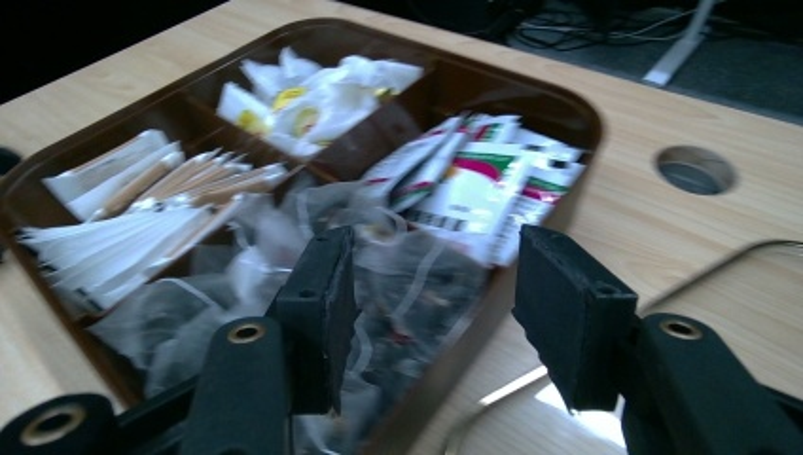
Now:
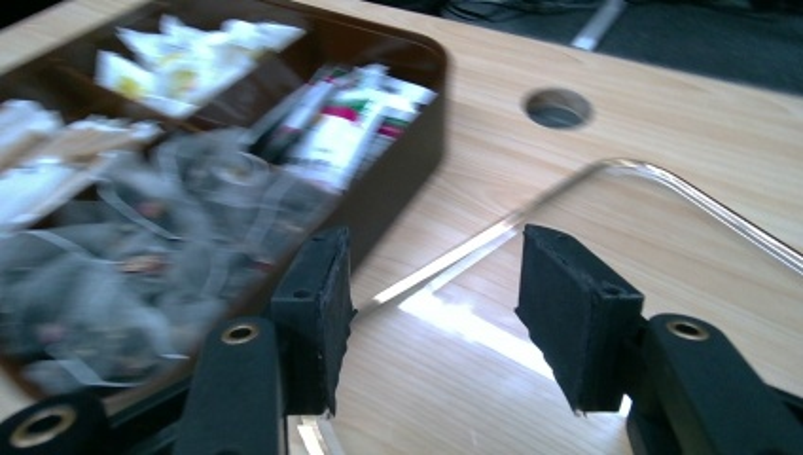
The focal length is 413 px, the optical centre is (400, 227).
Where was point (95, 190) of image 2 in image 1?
[233, 237]
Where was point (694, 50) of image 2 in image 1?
[781, 89]
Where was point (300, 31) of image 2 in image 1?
[420, 71]
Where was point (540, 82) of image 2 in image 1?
[673, 139]
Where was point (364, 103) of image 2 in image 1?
[503, 159]
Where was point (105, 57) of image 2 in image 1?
[228, 89]
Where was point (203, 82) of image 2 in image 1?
[323, 121]
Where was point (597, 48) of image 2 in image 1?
[669, 83]
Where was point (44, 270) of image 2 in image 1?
[184, 325]
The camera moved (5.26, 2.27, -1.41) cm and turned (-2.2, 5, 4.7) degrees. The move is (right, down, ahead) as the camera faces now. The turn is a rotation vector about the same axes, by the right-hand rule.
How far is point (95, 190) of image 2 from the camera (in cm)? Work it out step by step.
Match in image 1: (233, 237)
Lens distortion: small
Without the rotation = (233, 237) rotated by (2.2, -5, -4.7) degrees = (190, 237)
Parallax in x = 190 − 95 = 95 px
Pixels from centre = 190 − 400 = -210 px
Depth = (focal length × move right − pixels from centre × move ahead) / parallax = (413 × 5.26 − (-210) × (-1.41)) / 95 = (2172.38 − 296.1) / 95 = 1876.28 / 95 = 19.8 cm
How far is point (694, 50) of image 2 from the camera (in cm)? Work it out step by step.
Match in image 1: (781, 89)
Lens distortion: small
Without the rotation = (781, 89) rotated by (2.2, -5, -4.7) degrees = (712, 54)
Parallax in x = 712 − 694 = 18 px
Pixels from centre = 712 − 400 = 312 px
Depth = (focal length × move right − pixels from centre × move ahead) / parallax = (413 × 5.26 − 312 × (-1.41)) / 18 = (2172.38 − (-439.92)) / 18 = 2612.3 / 18 = 145.1 cm
